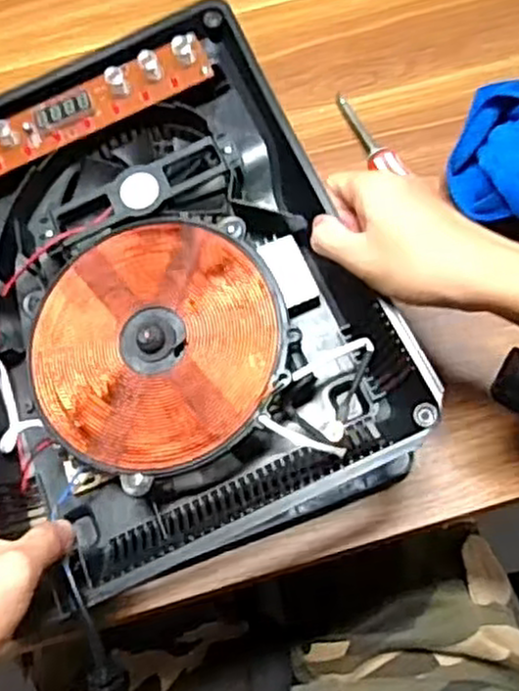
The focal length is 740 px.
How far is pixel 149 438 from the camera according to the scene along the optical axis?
0.43 m

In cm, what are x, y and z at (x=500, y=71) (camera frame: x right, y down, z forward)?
(20.3, -23.1, 60.6)

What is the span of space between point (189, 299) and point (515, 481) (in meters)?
0.24

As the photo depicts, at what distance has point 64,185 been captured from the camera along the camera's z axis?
508 millimetres

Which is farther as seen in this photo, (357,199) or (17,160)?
(17,160)

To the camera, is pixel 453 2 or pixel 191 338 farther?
pixel 453 2

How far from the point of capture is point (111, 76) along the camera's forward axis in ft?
1.60

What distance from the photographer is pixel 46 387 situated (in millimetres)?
448

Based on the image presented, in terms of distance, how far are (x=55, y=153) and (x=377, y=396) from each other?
10.58 inches

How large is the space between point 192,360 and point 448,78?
0.35 metres

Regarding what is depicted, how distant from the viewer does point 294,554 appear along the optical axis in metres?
0.49

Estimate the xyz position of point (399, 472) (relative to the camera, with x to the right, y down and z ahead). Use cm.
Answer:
(9.1, 8.1, 48.8)

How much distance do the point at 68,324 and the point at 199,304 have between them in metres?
0.08

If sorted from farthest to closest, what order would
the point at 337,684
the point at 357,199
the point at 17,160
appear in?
the point at 337,684
the point at 17,160
the point at 357,199

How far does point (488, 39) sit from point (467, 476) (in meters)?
0.38

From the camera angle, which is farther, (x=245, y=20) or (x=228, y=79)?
(x=245, y=20)

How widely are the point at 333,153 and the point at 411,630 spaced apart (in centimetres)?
38.5

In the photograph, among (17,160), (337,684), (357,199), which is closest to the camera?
(357,199)

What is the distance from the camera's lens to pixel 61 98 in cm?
50.2

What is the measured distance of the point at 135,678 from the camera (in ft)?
2.03

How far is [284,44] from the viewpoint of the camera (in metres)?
0.63

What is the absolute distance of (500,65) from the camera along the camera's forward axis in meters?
0.61

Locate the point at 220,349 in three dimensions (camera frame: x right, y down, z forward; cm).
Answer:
(-2.2, 0.2, 43.5)
